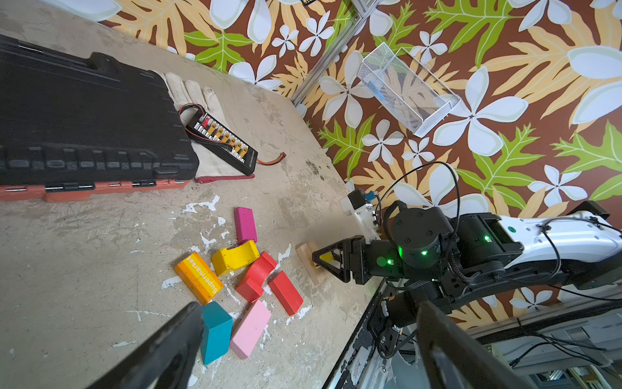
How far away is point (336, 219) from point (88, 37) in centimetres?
61.4

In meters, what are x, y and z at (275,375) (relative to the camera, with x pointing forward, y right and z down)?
(0.286, -0.045, 0.227)

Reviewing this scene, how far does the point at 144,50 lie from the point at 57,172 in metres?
0.38

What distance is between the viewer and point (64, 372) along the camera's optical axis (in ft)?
0.58

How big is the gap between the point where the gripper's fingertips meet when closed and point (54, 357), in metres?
0.24

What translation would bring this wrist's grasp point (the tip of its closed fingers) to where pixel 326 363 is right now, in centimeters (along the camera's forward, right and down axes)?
(25.3, 2.7, 20.6)

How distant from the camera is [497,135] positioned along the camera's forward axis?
60.9cm

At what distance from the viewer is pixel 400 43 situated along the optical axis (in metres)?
0.73

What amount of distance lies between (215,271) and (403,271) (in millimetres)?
280

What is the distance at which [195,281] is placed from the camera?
269 mm

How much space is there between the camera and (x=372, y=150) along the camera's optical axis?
81.7 cm

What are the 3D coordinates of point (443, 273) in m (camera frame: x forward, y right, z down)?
(0.319, 0.197, 0.113)

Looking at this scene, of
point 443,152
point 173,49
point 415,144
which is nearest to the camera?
point 173,49

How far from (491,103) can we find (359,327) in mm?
663

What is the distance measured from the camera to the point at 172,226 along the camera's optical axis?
298 mm

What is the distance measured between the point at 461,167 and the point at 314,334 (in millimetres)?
622

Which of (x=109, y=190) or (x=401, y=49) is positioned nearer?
(x=109, y=190)

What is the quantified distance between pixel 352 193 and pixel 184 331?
0.34 metres

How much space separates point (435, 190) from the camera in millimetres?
710

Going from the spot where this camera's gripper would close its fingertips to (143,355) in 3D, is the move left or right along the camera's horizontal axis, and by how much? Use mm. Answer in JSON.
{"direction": "left", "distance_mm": 49}

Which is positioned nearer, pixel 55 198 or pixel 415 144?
pixel 55 198

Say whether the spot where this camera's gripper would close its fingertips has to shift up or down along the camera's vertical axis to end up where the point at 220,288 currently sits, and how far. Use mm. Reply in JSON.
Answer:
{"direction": "down", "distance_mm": 67}

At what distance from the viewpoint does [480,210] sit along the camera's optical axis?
2.124 ft

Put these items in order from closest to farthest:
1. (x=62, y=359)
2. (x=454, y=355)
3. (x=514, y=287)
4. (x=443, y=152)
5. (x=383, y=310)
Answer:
(x=454, y=355) → (x=62, y=359) → (x=514, y=287) → (x=383, y=310) → (x=443, y=152)

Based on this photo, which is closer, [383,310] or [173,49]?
[383,310]

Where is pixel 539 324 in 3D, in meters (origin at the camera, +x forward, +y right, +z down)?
(0.572, 0.612, 0.327)

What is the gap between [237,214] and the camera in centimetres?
37.4
